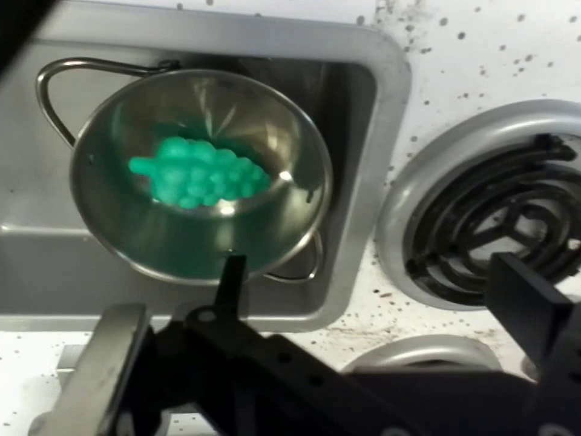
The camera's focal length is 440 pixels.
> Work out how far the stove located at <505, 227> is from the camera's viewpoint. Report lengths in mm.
Roughly 239 mm.
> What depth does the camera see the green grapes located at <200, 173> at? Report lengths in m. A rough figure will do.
Roughly 0.22 m.
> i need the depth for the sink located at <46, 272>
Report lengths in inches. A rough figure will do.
12 in from the camera.
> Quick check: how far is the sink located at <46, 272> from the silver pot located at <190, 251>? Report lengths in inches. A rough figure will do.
They're about 5 in apart.
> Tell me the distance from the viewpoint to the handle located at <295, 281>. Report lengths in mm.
Roughly 259 mm from the viewpoint.
